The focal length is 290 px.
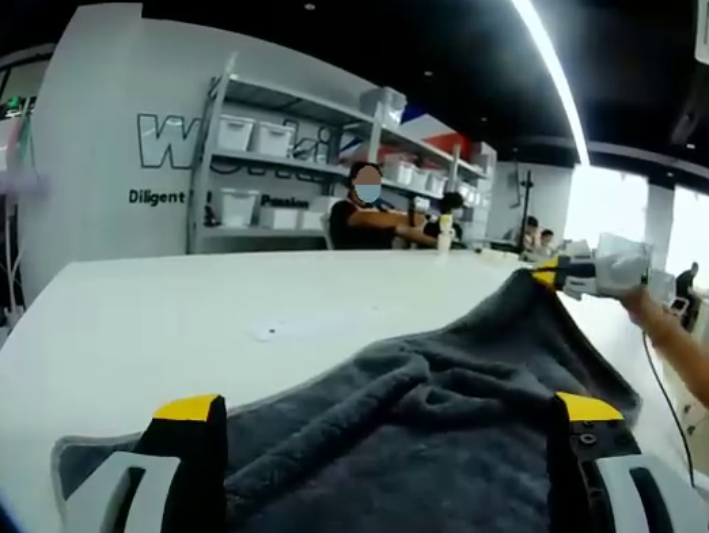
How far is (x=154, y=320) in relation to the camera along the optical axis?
374 mm

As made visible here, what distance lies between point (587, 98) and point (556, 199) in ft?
9.700

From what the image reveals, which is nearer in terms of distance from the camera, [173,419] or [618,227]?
[173,419]

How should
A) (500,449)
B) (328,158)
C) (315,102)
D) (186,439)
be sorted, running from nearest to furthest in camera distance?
(186,439), (500,449), (315,102), (328,158)

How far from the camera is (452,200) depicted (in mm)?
2291

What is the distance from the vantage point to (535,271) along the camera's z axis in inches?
15.60

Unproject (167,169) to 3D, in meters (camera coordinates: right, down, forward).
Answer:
(-1.609, -0.818, 1.976)

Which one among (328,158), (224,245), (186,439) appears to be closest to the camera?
(186,439)

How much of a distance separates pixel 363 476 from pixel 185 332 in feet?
1.049

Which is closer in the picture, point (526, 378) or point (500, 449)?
point (500, 449)

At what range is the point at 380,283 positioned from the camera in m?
0.775

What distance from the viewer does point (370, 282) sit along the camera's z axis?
2.543ft

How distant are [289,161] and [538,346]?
2174 mm

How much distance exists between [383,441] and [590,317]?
2.504 ft

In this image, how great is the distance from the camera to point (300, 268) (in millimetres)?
837

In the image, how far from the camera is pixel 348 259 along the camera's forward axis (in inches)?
42.63

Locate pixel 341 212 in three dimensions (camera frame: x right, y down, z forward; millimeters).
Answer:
(-86, -345, 1841)

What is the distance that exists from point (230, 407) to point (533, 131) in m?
5.774

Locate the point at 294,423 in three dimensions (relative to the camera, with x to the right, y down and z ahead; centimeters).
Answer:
(-5.5, 13.4, 21.9)

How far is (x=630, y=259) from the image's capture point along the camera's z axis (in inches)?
8.84

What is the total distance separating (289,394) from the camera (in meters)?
0.262

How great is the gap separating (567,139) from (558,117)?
0.982m
